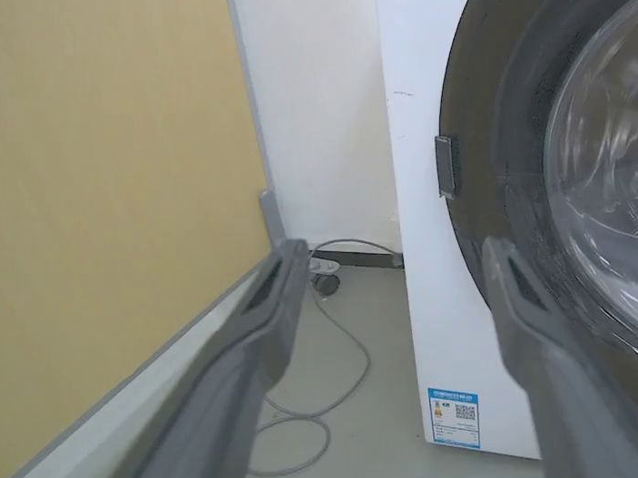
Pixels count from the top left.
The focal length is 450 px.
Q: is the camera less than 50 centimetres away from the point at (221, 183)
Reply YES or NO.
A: NO.
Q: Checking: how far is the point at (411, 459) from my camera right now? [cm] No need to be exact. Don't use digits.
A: Sixty-eight centimetres.
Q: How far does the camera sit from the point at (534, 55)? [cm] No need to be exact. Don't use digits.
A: Thirty-four centimetres.
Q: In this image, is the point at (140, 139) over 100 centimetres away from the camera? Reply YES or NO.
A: NO.
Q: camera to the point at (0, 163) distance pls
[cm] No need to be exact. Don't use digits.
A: Sixty-seven centimetres.
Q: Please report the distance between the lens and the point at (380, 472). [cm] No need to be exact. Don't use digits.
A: Sixty-seven centimetres.
